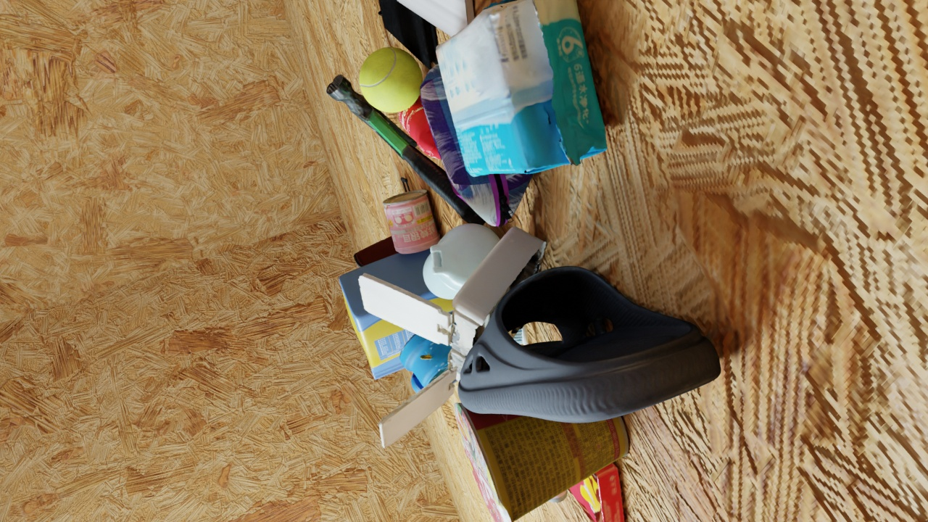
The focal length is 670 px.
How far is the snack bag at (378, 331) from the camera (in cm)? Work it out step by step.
Edge pixels: (360, 267), (401, 369)
Real size across the view ≈ 16.6 cm
Size in the image = sqrt((401 - 360)^2 + (369 - 267)^2) = 110 px
Depth = focal length * real size / size in the image = 670 * 16.6 / 110 = 101.1 cm
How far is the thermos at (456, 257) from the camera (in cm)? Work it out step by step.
Edge pixels: (484, 225), (431, 292)
Real size across the view ≈ 9.0 cm
Size in the image = sqrt((484 - 431)^2 + (292 - 225)^2) = 85 px
Depth = focal length * real size / size in the image = 670 * 9.0 / 85 = 70.9 cm
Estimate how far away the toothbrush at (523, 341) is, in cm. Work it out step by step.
Edge pixels: (522, 328), (560, 502)
Real size across the view ≈ 18.4 cm
Size in the image = sqrt((560 - 522)^2 + (502 - 328)^2) = 178 px
Depth = focal length * real size / size in the image = 670 * 18.4 / 178 = 69.3 cm
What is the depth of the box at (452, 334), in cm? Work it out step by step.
Edge pixels: (522, 230), (383, 447)
Real size across the view ≈ 21.7 cm
Size in the image = sqrt((522 - 383)^2 + (447 - 230)^2) = 258 px
Depth = focal length * real size / size in the image = 670 * 21.7 / 258 = 56.4 cm
